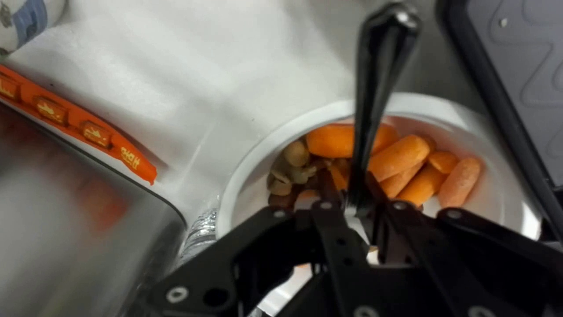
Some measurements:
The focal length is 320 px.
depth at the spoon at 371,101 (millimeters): 117
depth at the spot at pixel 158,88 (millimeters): 186
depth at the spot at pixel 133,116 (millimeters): 200
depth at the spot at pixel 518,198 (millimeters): 147
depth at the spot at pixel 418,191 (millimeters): 175
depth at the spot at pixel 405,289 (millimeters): 87
